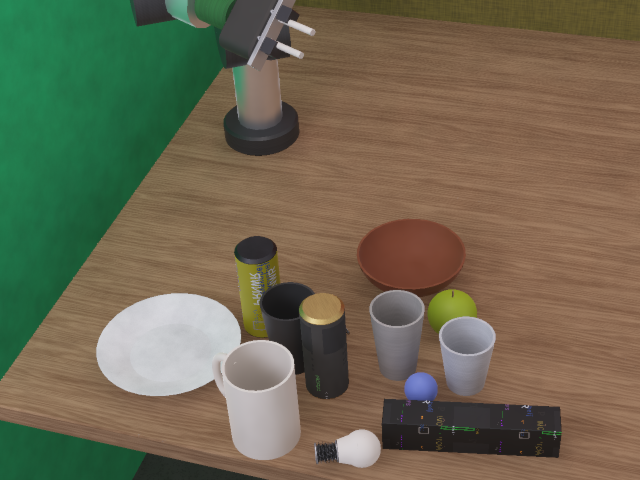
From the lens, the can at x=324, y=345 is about 1.33 metres away.
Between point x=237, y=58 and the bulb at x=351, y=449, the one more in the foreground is the bulb at x=351, y=449.
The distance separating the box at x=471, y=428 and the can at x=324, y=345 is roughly 0.19 metres.
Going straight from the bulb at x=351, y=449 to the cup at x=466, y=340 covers 0.21 metres.
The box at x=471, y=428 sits 1.29 metres from the camera.
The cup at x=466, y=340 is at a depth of 1.39 metres.
